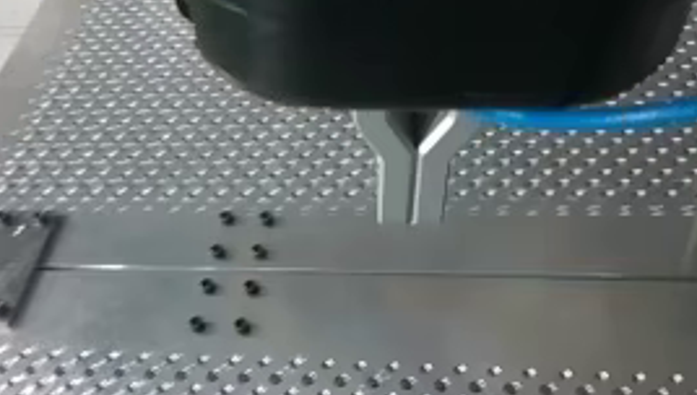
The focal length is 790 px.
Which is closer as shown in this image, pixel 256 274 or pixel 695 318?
pixel 695 318

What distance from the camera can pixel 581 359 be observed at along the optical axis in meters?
0.465

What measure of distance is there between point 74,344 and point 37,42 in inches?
14.10

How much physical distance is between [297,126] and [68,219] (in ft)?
0.616

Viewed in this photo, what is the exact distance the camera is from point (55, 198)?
1.999 ft

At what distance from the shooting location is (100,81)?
0.702m

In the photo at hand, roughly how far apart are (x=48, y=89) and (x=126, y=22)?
10.7 centimetres

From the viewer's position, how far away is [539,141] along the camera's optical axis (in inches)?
23.10

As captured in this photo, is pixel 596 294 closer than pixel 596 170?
Yes

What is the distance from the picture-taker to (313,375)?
1.582 feet

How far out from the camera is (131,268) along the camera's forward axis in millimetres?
554

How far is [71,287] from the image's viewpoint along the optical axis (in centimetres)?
55.0

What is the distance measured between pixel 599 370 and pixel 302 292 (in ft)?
0.621

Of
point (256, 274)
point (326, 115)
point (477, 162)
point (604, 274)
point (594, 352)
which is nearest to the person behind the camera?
point (594, 352)

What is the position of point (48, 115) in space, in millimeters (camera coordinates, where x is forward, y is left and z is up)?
(679, 258, 70)

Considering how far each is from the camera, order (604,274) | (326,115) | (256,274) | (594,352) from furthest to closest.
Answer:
(326,115)
(256,274)
(604,274)
(594,352)

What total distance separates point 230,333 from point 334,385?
7.9 cm

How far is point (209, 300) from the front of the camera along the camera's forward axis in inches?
20.76

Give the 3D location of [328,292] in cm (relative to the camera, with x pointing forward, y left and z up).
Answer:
(52.0, 1.3, -6.2)

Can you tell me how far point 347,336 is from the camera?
19.52 inches

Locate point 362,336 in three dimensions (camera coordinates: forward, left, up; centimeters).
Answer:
(49.4, -0.9, -8.7)

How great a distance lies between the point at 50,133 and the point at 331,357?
13.11 inches
